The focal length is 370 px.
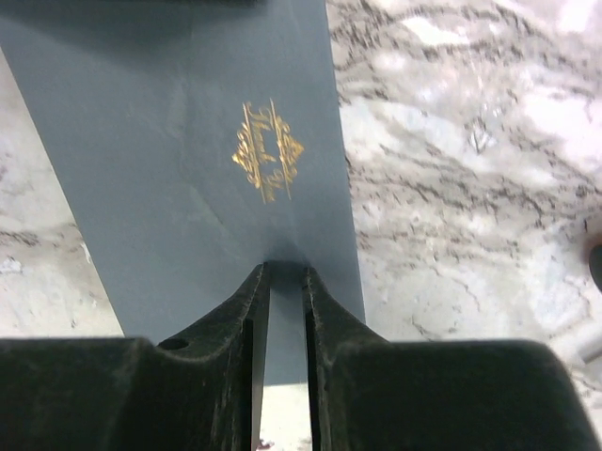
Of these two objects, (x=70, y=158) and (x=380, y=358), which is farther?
(x=70, y=158)

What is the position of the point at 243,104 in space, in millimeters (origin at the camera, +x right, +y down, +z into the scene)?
(-21, -43, 127)

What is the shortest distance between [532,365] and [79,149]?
0.157 meters

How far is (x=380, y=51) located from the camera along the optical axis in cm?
11.7

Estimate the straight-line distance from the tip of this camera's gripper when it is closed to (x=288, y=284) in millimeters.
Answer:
7

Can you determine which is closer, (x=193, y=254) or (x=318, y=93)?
(x=318, y=93)

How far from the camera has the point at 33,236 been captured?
0.518 feet

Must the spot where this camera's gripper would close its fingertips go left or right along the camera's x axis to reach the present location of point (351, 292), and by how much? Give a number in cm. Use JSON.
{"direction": "right", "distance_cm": 2.6}

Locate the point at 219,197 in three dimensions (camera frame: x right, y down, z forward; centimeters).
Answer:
(-3.2, -1.2, 14.2)

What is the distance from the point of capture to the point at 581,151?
124 millimetres

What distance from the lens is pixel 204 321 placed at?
0.302ft

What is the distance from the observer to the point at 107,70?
12.7 cm

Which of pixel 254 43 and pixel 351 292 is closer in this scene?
pixel 254 43

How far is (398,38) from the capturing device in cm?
11.5

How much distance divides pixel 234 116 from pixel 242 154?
14 millimetres

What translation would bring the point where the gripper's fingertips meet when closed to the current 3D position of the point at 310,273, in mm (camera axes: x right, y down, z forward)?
(8, -2, -10)

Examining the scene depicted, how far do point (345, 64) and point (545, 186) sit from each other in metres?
0.082

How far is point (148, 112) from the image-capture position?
132 millimetres

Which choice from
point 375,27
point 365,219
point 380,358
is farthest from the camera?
point 365,219

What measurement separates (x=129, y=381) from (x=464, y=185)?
125 millimetres

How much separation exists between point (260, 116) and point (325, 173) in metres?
0.031

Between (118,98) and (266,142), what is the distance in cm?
5.5

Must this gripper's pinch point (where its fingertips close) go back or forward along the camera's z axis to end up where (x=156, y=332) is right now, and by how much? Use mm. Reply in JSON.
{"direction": "forward", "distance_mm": 24}

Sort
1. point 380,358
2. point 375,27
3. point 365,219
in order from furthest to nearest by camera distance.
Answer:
1. point 365,219
2. point 375,27
3. point 380,358

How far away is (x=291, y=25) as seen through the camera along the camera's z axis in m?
0.116

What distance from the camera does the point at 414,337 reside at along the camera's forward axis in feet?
0.526

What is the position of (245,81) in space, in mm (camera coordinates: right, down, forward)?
(-20, -50, 124)
